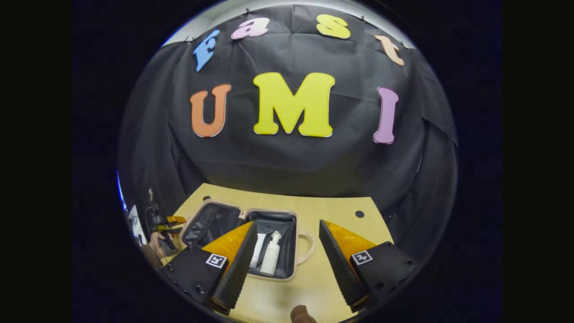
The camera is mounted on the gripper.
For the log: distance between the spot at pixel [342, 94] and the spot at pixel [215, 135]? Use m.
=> 0.697 metres
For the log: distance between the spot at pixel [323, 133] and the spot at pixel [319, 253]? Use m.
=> 0.580 metres
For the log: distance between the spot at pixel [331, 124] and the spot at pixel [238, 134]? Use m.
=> 0.462 metres
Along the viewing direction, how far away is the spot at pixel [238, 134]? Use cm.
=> 70.4 centimetres
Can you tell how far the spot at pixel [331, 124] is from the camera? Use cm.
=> 61.6 centimetres
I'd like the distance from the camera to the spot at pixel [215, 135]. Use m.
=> 0.726 metres
